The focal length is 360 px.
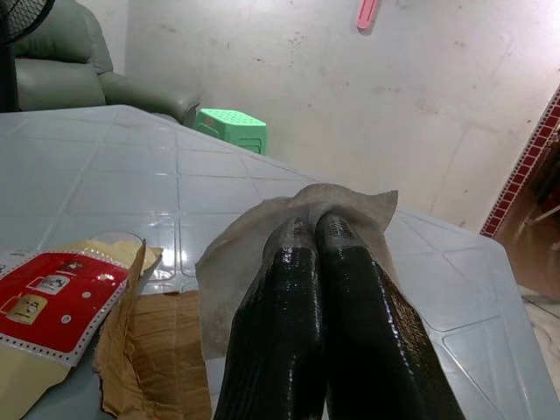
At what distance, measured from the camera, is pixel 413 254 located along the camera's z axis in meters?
0.442

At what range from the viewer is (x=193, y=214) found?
39.8 centimetres

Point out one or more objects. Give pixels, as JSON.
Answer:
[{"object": "crumpled whitish wrapper", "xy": [263, 237]}]

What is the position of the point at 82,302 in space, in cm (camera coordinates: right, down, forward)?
(-12.5, 6.1, 22.3)

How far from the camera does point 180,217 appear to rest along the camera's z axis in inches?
15.22

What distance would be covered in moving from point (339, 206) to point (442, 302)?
30.6 cm

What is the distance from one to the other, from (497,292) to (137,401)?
39.3 centimetres

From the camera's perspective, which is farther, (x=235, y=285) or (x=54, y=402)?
(x=54, y=402)

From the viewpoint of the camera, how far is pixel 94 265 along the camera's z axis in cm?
25.8

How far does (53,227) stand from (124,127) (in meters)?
0.367

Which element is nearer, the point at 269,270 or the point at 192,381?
the point at 269,270

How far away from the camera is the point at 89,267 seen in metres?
0.254

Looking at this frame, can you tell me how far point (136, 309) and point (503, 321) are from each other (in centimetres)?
34.2

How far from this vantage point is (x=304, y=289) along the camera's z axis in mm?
64

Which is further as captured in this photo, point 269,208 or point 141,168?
point 141,168

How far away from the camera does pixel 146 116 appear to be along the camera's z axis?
733 millimetres

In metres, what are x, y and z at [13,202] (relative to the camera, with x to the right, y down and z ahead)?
(-0.255, -0.003, 0.336)

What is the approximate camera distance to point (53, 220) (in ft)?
1.065
